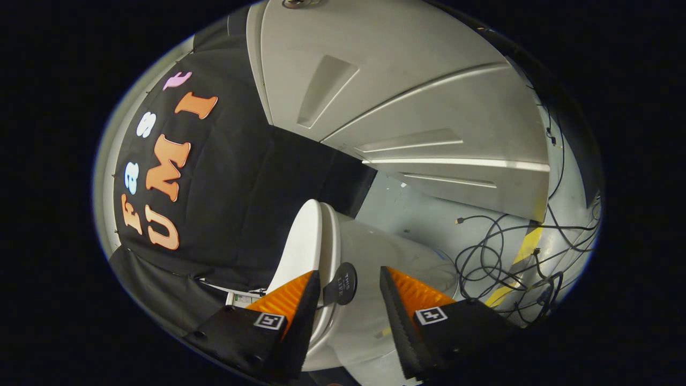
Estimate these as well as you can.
1. How far away from the viewer does the spot at pixel (249, 253) sit?
A. 115.8 centimetres
B. 57.5 centimetres
C. 28.6 centimetres
D. 232.9 centimetres
A.
2. Depth-wise, how much farther is the spot at pixel (229, 200) than the spot at pixel (221, 148)?
A. 15.8 centimetres
B. 24.9 centimetres
C. 39.3 centimetres
A.
3. How far from the camera would you say the spot at pixel (320, 179) is?
A. 112.6 centimetres
B. 333.9 centimetres
C. 193.9 centimetres
D. 574.8 centimetres
A.
4. If I'm looking through this camera, how far away is the spot at pixel (321, 175)?
A. 54.2 centimetres
B. 26.4 centimetres
C. 111.4 centimetres
C.
5. Along the viewing direction, how far away is the spot at pixel (286, 190)?
A. 67.5 centimetres
B. 106.2 centimetres
B.
6. Depth of the spot at pixel (298, 149) from the viewer?
A. 49.4 centimetres
B. 97.5 centimetres
B.
7. Report the point-to-point distance between the spot at pixel (286, 190) and the spot at pixel (229, 200).
A. 38.7 centimetres
B. 23.7 centimetres
A.
